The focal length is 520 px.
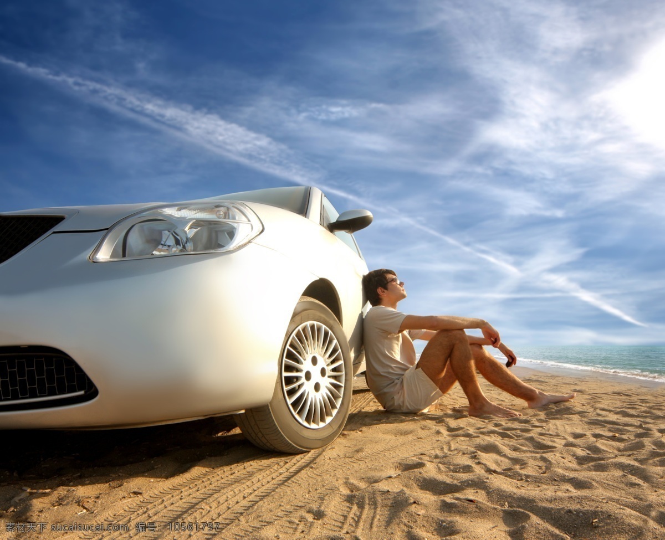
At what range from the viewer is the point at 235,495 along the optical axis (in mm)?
2203

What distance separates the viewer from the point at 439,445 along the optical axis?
2918 mm

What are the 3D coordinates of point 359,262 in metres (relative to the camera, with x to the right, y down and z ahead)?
(0.23, -0.06, 4.48)

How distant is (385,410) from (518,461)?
5.85 feet

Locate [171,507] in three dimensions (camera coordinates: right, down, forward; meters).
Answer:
(-0.66, 0.97, 2.12)

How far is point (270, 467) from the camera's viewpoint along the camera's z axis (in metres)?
2.56

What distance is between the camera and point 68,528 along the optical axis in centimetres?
197

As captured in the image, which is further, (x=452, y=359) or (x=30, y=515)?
(x=452, y=359)

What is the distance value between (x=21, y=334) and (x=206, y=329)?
2.37 ft

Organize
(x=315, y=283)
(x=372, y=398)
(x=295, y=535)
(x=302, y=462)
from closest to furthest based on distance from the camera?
(x=295, y=535)
(x=302, y=462)
(x=315, y=283)
(x=372, y=398)

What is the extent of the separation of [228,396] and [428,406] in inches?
88.9

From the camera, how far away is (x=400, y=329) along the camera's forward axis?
154 inches

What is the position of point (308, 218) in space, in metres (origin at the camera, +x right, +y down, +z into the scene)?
(-0.16, -0.35, 3.49)

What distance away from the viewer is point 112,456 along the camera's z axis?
2865 millimetres

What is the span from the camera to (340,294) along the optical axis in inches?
137

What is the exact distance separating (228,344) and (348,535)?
0.92m

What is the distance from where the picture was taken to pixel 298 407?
8.98ft

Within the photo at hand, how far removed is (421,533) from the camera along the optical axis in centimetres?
173

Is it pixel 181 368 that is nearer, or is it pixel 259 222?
pixel 181 368

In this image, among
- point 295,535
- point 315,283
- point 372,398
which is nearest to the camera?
point 295,535

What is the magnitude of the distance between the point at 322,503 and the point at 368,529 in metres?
0.32

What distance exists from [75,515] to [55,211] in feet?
4.72
